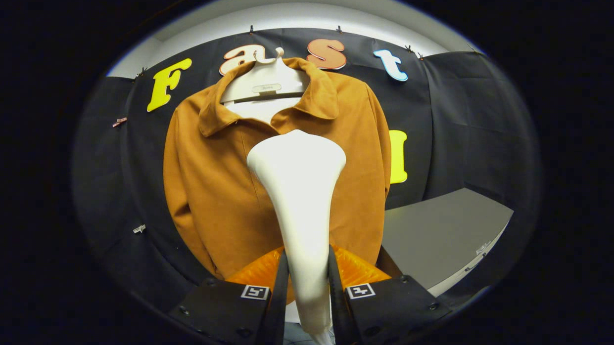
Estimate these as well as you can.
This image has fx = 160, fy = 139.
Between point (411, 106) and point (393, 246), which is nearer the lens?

point (393, 246)

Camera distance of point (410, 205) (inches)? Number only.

16.9

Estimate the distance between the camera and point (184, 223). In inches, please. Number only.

8.7

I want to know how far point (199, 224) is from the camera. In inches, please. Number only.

9.1

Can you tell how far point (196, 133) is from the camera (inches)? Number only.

8.5

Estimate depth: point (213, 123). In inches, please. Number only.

8.0

